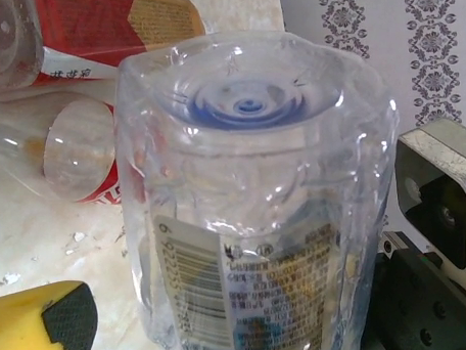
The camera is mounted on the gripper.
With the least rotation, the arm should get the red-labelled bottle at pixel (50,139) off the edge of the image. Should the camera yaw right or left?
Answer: right
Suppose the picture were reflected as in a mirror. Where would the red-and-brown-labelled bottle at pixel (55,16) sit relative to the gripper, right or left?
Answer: right
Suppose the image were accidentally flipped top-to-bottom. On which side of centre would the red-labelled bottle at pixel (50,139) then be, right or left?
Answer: left
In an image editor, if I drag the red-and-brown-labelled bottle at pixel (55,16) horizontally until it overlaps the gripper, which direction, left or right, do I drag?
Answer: right
